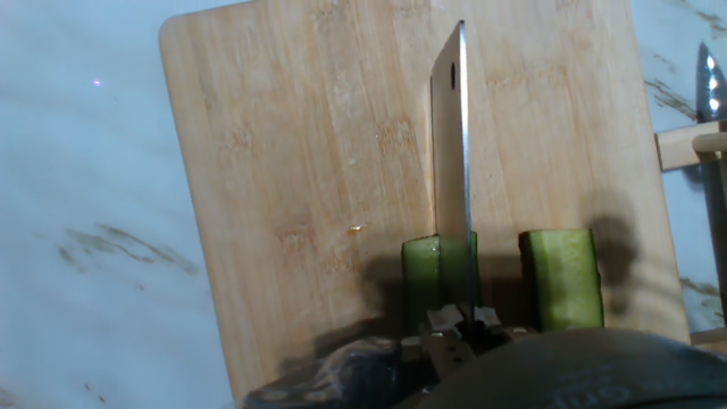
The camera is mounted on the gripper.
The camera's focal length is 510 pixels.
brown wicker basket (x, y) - Not in the image.
viewer distance to point [322, 74] - 259 millimeters.
range point [489, 132] to the segments seen at [559, 276] - 78 millimeters.
3D dist point [108, 289] to point [509, 293] - 213 millimeters.
the wooden board seen at [318, 170] range from camera - 260 millimeters.
